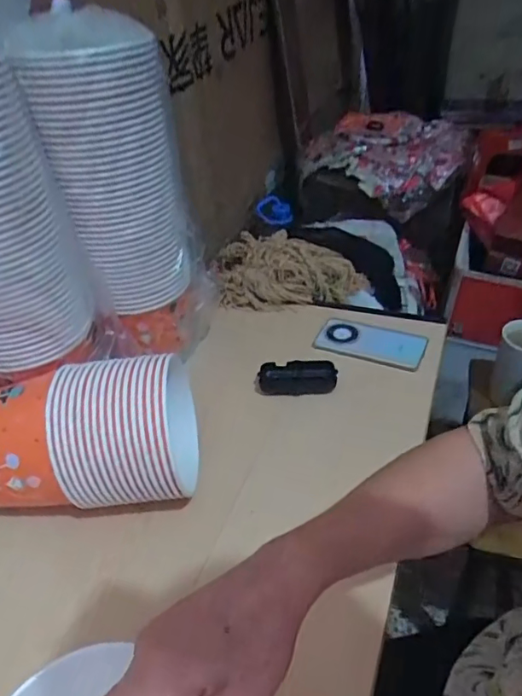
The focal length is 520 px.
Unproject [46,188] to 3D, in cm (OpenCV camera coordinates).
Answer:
(-23.2, -17.1, 56.4)

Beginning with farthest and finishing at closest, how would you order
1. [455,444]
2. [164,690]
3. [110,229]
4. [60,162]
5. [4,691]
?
[110,229] > [60,162] > [4,691] > [455,444] > [164,690]

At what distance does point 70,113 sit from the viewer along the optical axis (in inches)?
21.40

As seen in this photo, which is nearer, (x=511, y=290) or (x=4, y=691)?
(x=4, y=691)

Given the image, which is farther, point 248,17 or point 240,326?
point 248,17

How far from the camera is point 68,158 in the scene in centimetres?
57.1

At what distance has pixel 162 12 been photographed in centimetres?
110.0

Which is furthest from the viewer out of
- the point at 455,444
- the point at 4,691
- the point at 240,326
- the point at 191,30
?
the point at 191,30

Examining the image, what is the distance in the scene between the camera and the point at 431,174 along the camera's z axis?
1.569m

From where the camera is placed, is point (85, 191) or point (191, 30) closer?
point (85, 191)

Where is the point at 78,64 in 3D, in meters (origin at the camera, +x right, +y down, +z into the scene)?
(-0.175, -0.271, 0.510)

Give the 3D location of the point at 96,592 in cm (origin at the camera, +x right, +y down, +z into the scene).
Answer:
(-17.3, 25.7, 52.4)

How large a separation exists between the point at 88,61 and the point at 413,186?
1.223 meters

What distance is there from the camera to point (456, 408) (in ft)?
4.552

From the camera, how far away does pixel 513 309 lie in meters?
1.356

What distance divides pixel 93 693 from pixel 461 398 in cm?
123.6

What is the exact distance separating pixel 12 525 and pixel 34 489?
0.090 m

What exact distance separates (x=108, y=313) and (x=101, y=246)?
0.281 ft

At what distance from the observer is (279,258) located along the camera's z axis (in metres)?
0.947

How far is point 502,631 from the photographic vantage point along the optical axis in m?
0.472

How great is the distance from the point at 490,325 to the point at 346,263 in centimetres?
59.7

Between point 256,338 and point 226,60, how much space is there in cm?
83.6

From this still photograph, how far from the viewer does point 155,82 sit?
0.568 meters
